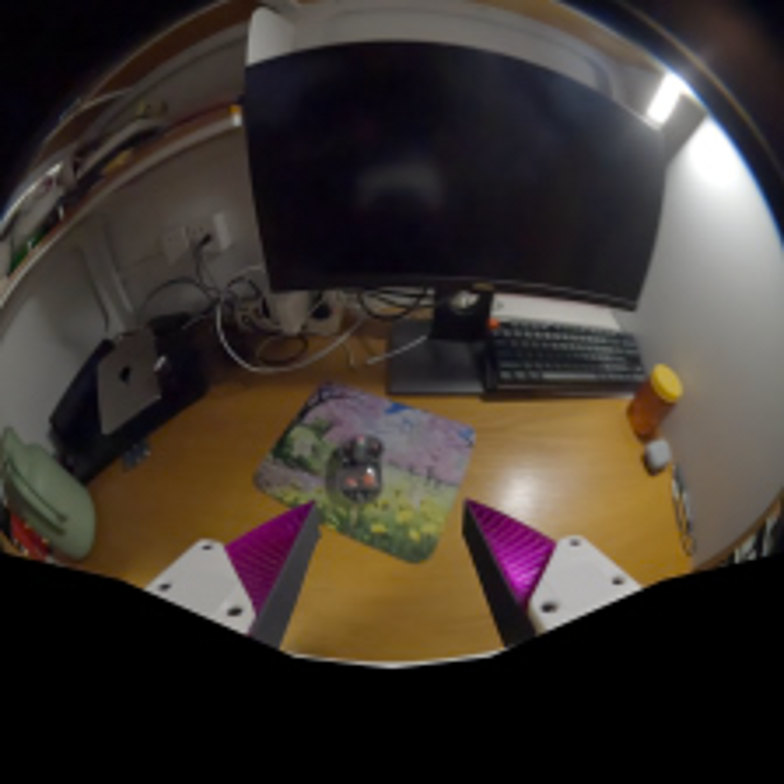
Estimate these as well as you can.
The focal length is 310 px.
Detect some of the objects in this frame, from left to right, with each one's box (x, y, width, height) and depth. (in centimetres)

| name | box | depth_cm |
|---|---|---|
| white wall outlet | [161, 228, 28, 38] | 49.0 |
| white wall outlet | [186, 214, 45, 45] | 48.9 |
| colorful floral mouse pad | [256, 385, 220, 179] | 41.6 |
| computer mouse | [329, 434, 56, 70] | 36.8 |
| black keyboard | [486, 322, 162, 74] | 46.3 |

